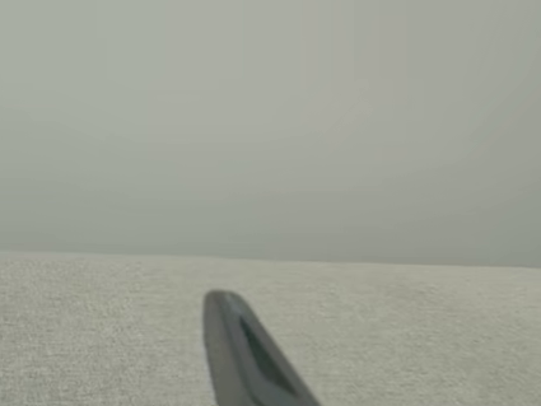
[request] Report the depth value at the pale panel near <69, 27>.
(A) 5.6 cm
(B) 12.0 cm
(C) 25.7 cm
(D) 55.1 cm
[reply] (D) 55.1 cm
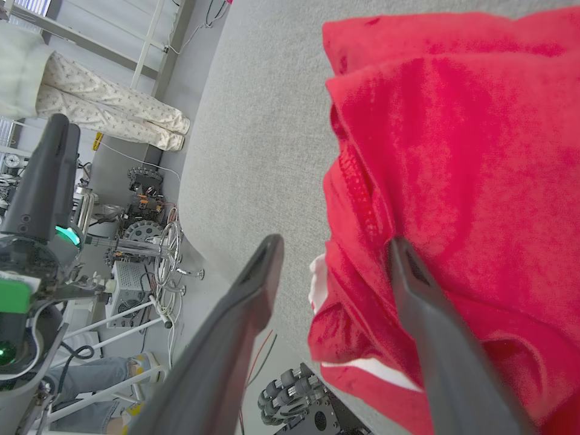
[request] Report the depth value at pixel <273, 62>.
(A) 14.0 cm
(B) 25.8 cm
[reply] (B) 25.8 cm
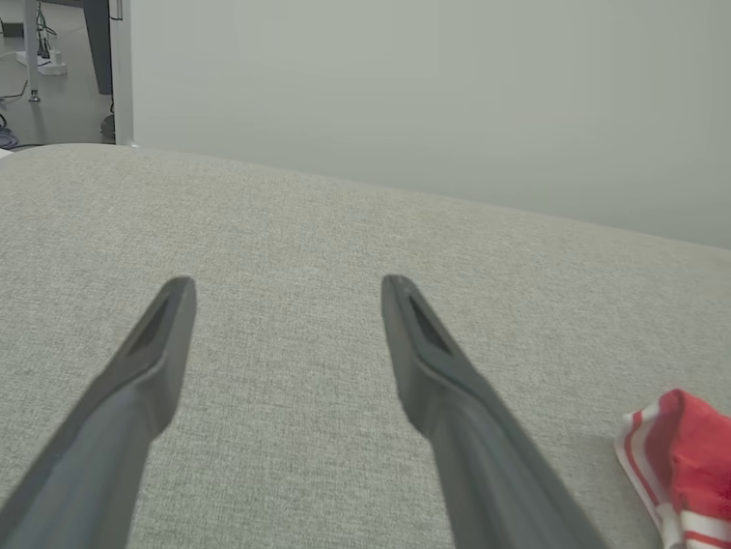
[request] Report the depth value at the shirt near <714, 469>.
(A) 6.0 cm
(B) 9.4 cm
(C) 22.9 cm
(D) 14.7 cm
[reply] (C) 22.9 cm
